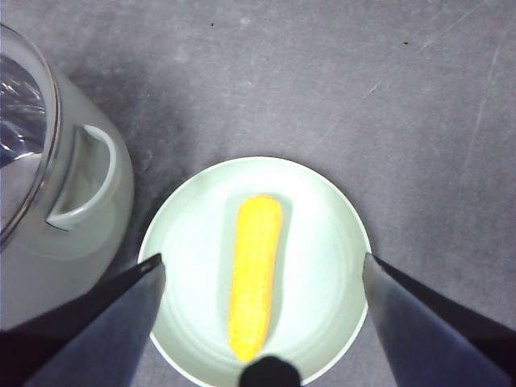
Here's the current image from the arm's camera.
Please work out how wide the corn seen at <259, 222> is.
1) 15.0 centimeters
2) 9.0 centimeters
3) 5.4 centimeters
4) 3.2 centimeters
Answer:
4
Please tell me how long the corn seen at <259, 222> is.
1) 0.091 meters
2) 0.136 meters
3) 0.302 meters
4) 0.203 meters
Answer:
2
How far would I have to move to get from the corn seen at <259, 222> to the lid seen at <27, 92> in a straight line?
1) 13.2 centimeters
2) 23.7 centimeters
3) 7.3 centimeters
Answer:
2
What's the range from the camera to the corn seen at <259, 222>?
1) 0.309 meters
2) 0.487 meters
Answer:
1
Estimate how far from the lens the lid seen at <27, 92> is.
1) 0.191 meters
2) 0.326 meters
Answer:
2
